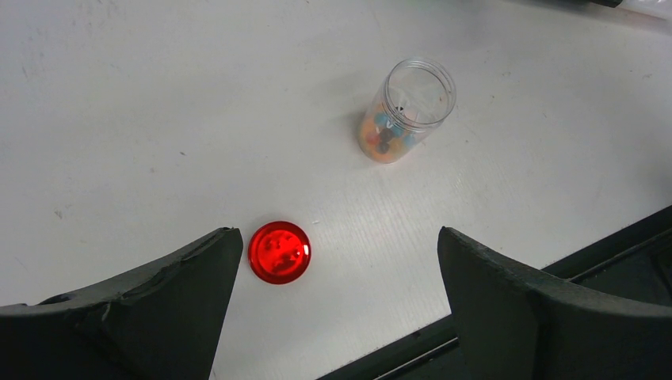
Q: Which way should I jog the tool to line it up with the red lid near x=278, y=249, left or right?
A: Left
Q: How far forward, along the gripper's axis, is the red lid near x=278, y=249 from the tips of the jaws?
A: 0.103 m
